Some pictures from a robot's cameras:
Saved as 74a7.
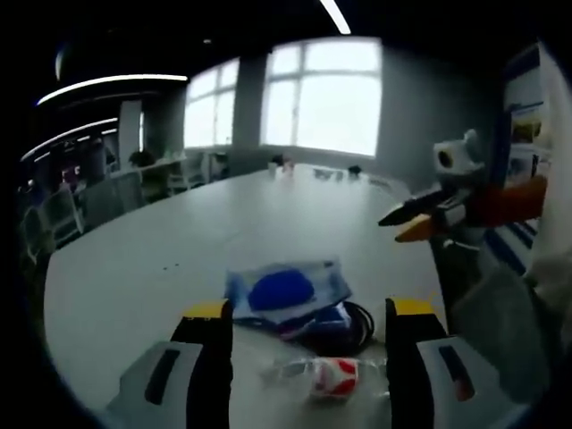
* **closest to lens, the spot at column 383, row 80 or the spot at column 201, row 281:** spot at column 201, row 281
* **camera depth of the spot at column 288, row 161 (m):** 1.39
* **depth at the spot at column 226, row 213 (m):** 0.68
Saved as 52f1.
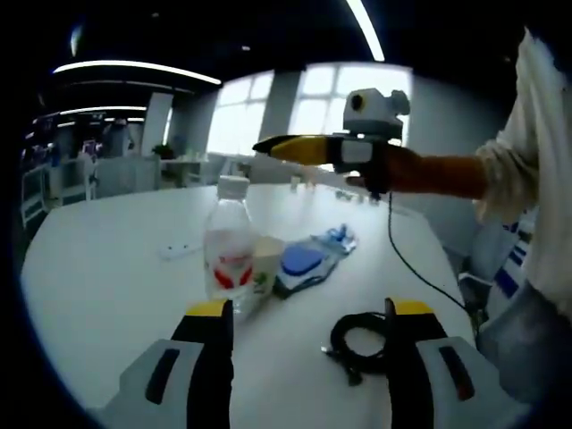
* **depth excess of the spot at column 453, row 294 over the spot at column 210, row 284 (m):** 0.16
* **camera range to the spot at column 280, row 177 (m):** 2.94
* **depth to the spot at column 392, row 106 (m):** 0.19
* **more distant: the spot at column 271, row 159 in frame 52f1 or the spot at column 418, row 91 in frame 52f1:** spot at column 271, row 159 in frame 52f1
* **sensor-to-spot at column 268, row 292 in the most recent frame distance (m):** 0.27
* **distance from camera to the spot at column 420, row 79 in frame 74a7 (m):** 1.47
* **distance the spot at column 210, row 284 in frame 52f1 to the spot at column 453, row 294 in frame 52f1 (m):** 0.51
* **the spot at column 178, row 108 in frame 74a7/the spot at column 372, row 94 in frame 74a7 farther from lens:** spot at column 178, row 108 in frame 74a7
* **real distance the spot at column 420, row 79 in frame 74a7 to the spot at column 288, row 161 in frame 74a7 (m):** 1.97
